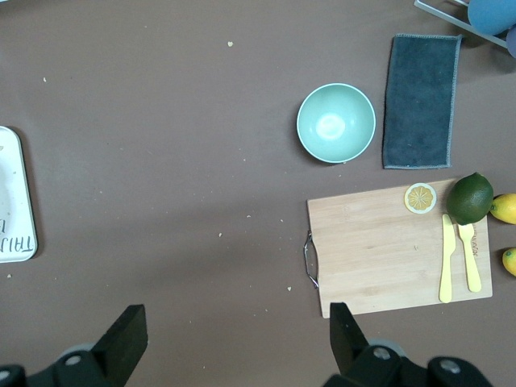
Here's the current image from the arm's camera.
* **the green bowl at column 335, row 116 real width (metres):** 0.133
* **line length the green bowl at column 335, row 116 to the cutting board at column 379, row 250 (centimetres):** 26.4
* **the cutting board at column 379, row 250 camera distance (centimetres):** 59.0
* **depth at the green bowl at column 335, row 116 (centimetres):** 56.5
